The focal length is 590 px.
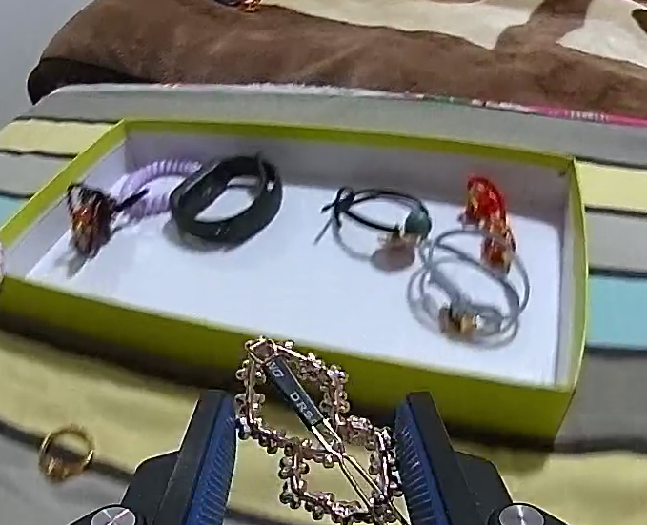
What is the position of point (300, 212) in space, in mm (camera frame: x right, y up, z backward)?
(-12, 26, -312)

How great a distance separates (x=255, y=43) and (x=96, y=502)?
61.1 cm

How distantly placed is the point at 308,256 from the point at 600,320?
141 mm

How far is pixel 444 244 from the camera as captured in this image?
28.3cm

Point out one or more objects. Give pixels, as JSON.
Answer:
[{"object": "gold chain hair clip", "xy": [314, 434]}, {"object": "gold ring", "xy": [65, 450]}]

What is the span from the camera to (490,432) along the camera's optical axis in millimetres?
202

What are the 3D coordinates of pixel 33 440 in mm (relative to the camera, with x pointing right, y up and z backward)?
(-119, -73, -212)

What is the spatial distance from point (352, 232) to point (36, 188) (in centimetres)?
22.6

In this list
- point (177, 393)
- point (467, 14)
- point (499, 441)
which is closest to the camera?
point (499, 441)

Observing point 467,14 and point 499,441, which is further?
point 467,14

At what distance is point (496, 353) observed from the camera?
231 millimetres

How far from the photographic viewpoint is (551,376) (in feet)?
0.714

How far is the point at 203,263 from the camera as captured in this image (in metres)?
0.288

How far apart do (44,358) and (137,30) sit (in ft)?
2.127

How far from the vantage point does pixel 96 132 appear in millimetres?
421

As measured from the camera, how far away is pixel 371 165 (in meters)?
0.320

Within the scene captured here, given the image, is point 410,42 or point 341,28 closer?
point 410,42

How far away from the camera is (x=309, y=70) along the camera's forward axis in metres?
0.615
